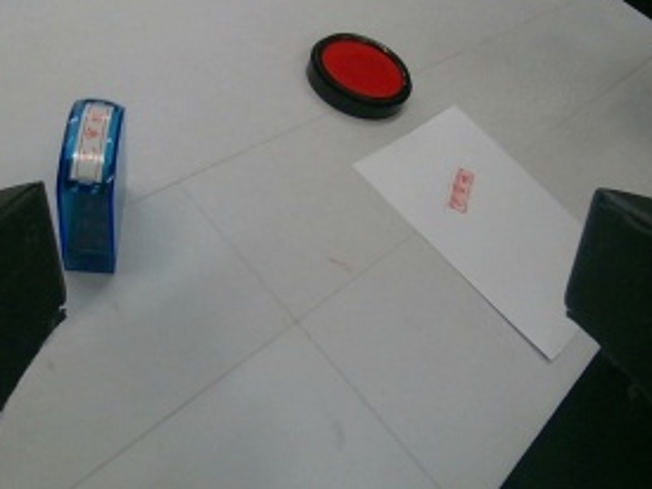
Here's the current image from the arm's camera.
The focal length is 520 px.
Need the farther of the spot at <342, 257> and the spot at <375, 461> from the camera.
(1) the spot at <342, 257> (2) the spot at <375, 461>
(1) the spot at <342, 257>
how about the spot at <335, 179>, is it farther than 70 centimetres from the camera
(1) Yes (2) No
(2) No
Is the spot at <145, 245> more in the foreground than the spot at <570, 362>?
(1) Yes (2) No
(1) Yes
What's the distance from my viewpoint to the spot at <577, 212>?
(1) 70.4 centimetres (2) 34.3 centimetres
(2) 34.3 centimetres
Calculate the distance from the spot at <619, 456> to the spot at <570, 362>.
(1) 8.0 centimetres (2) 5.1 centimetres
(2) 5.1 centimetres
